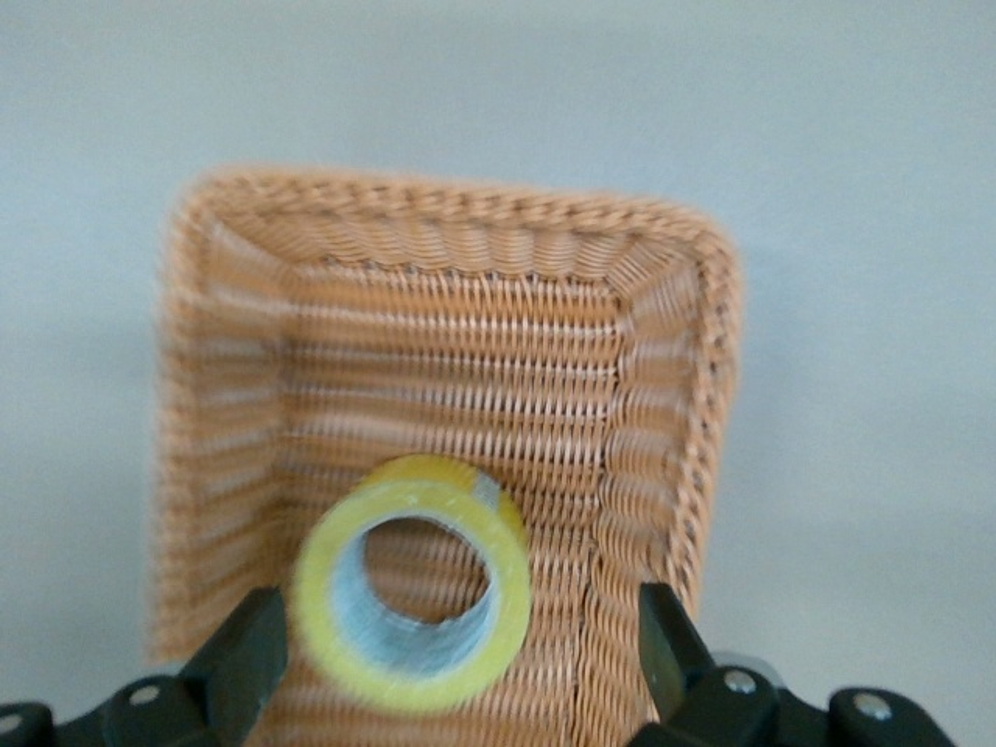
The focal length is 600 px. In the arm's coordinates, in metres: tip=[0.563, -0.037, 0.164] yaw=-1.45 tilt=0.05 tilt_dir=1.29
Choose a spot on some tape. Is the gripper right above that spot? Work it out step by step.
Tape: at (399, 662)
Going straight down, the gripper lands at: (491, 460)
Error right in the image ≈ -0.044 m
Error up in the image ≈ -0.088 m
Image right, in the arm's axes = (cos(yaw), sin(yaw)) = (cos(-1.45), sin(-1.45)) = (0.121, -0.993)
Image up, in the arm's axes = (-sin(yaw), cos(yaw)) = (0.993, 0.121)
Move = error right × image right + error up × image up = -0.044 × (0.121, -0.993) + (-0.088) × (0.993, 0.121) = (-0.093, 0.033) m
Target = tip + move = (0.563, -0.037) + (-0.093, 0.033) = (0.470, -0.004) m
Length of the move = √((-0.093)² + 0.033²) = 0.099 m
Lined up (within 0.02 m)? 0.099 ≥ 0.02, so no
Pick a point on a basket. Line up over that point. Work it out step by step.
Basket: at (358, 319)
Going straight down, the gripper lands at: (491, 460)
Error right in the image ≈ -0.066 m
Error up in the image ≈ 0.076 m
Image right, in the arm's axes = (cos(yaw), sin(yaw)) = (cos(-1.45), sin(-1.45)) = (0.121, -0.993)
Image up, in the arm's axes = (-sin(yaw), cos(yaw)) = (0.993, 0.121)
Move = error right × image right + error up × image up = -0.066 × (0.121, -0.993) + 0.076 × (0.993, 0.121) = (0.067, 0.075) m
Target = tip + move = (0.563, -0.037) + (0.067, 0.075) = (0.630, 0.038) m
Length of the move = √(0.067² + 0.075²) = 0.101 m
Lined up before moving (within 0.02 m)? 0.101 ≥ 0.02, so no
